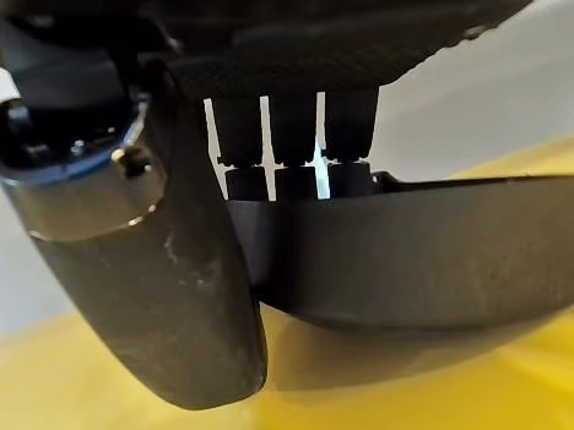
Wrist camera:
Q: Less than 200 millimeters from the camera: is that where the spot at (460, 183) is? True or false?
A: True
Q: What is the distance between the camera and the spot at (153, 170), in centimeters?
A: 5.5 centimeters
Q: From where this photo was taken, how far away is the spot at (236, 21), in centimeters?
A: 5.1 centimeters
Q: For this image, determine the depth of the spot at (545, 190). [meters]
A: 0.087 meters
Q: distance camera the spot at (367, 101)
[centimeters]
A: 12.8 centimeters
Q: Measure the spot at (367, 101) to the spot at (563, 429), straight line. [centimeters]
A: 10.4 centimeters
